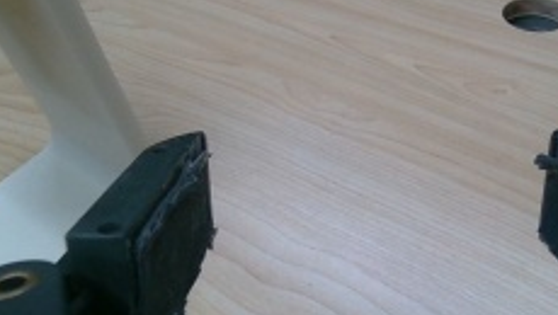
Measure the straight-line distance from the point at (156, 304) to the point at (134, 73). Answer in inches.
14.3
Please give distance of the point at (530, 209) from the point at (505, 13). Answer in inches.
7.5
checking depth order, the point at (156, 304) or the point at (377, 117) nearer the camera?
point at (156, 304)
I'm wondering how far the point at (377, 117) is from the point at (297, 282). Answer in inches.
4.9
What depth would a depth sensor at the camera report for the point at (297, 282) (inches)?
10.4
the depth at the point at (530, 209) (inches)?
10.5
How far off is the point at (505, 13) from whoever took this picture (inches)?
15.3
